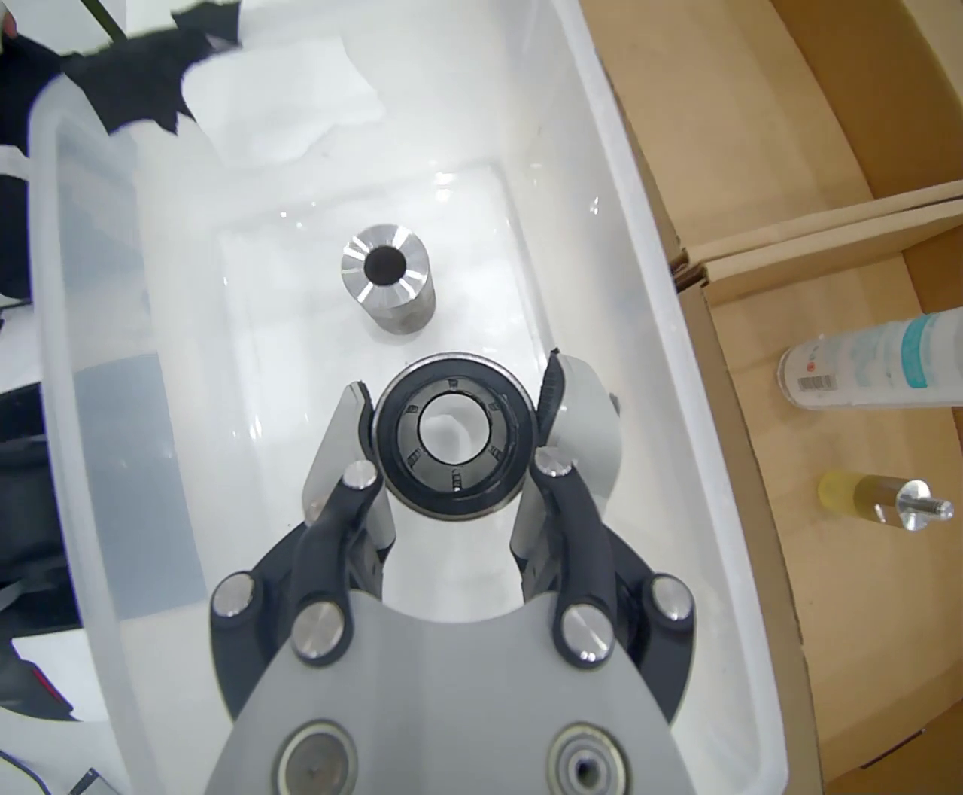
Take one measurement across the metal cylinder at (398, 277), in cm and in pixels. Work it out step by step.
Actual size ≈ 3.6 cm
Edge pixels: (346, 287), (429, 272)
Size in the image = √((429 - 346)² + (287 - 272)²) = 84 px
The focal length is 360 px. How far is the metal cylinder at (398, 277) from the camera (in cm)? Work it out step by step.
Depth = focal length · actual size / size in the image = 360 · 3.6 / 84 = 15.4 cm
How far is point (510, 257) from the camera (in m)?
0.21
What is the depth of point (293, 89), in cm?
14.0
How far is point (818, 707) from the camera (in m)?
0.18
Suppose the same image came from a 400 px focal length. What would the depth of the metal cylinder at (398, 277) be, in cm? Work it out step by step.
Depth = focal length · actual size / size in the image = 400 · 3.6 / 84 = 17.1 cm
